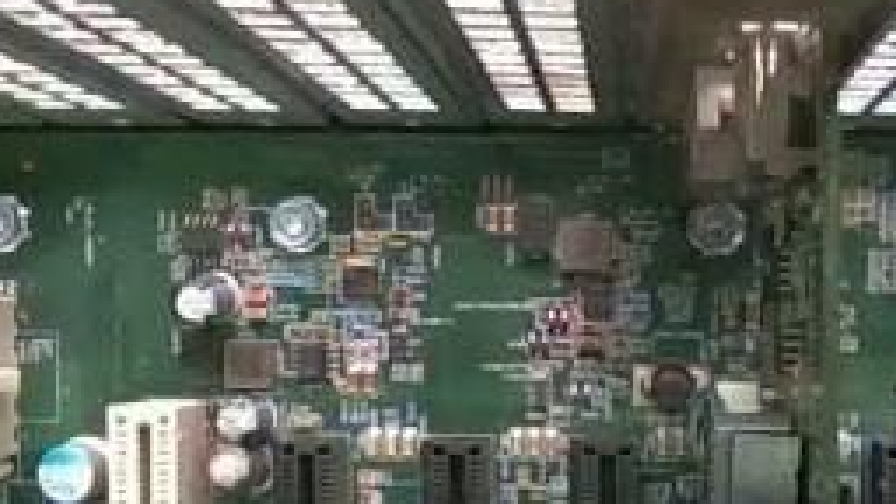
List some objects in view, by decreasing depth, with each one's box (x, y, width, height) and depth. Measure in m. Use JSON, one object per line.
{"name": "silver capacitor", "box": [214, 396, 66, 48], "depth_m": 0.187}
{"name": "silver capacitor", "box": [175, 270, 70, 59], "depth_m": 0.185}
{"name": "silver capacitor", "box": [206, 444, 67, 50], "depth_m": 0.185}

